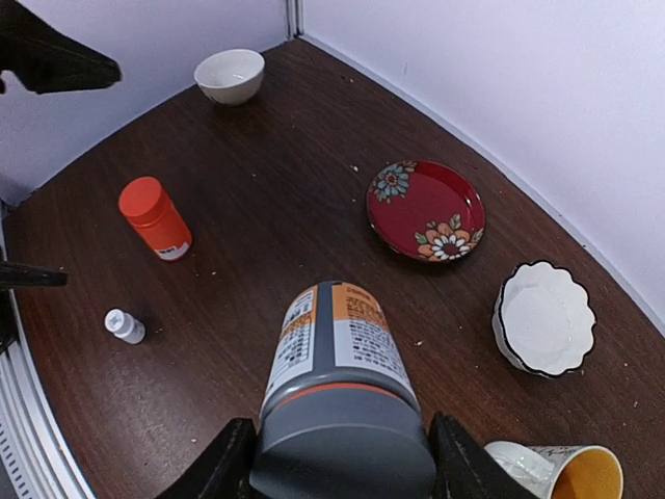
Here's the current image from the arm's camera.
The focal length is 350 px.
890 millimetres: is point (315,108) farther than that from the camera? no
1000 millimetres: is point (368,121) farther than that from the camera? no
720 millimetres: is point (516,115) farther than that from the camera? no
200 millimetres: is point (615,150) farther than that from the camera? yes
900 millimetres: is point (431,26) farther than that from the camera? no
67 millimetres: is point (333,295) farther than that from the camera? yes
